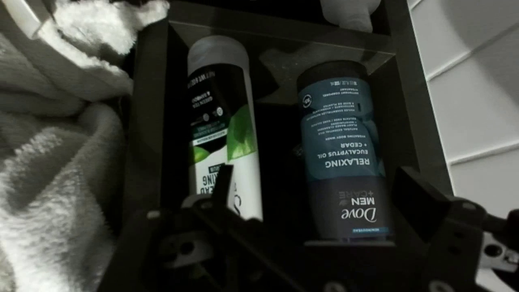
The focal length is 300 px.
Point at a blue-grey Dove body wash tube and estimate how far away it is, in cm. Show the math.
Position in the image: (344, 158)
Edges: (304, 161), (378, 150)
Apparent size = √((378 − 304)² + (161 − 150)²) = 75 px
True size ≈ 5.8 cm
Distance = focal length × true size / apparent size = 300 × 5.8 / 75 = 23.2 cm
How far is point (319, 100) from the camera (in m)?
0.24
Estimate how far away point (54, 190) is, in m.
0.14
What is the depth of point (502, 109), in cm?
18.2
